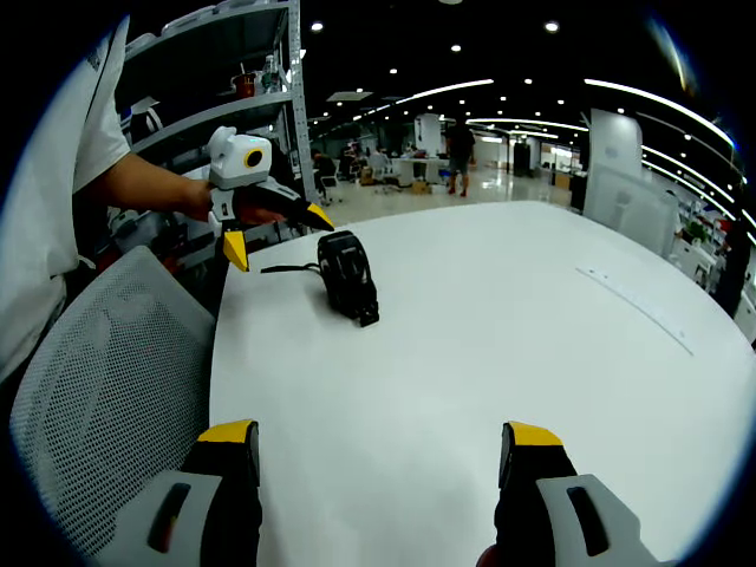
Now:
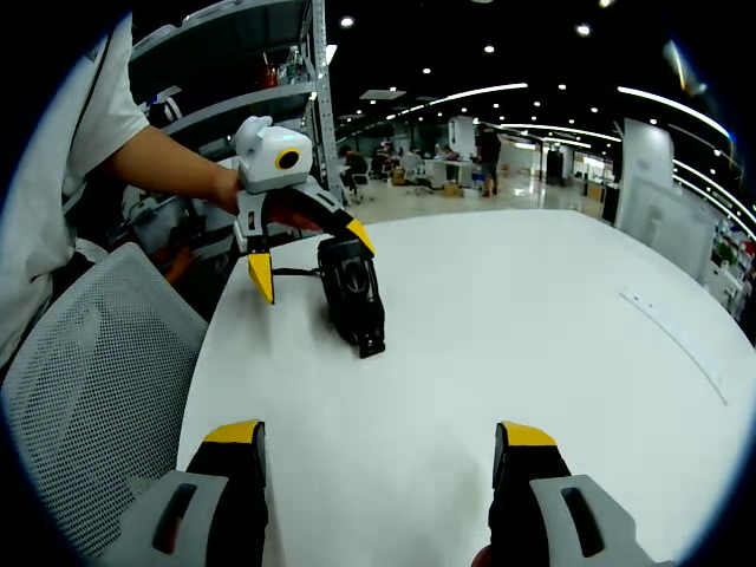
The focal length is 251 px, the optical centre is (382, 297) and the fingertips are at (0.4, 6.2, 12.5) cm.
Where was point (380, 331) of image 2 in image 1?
[374, 304]
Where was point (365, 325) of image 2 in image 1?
[363, 301]
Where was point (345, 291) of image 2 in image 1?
[346, 273]
